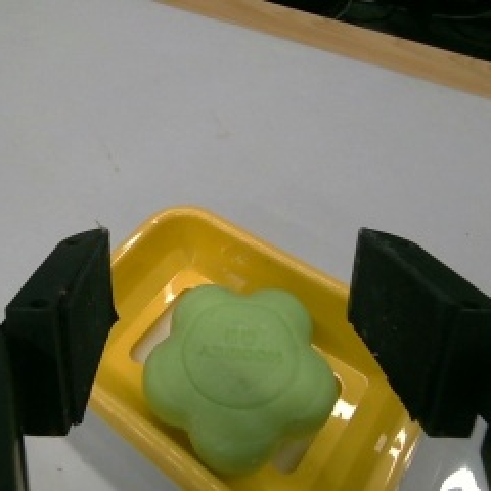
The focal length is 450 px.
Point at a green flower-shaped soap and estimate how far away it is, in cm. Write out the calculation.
Location: (238, 377)
Edges: (161, 419), (310, 322)
Size in the image = √((310 − 161)² + (419 − 322)²) = 178 px
Actual size ≈ 6.0 cm
Depth = focal length × actual size ÷ size in the image = 450 × 6.0 ÷ 178 = 15.2 cm
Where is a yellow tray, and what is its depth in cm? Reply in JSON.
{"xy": [187, 250], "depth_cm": 20.8}
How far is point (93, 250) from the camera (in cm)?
9.0
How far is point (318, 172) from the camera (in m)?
0.256
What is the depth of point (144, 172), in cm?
26.7
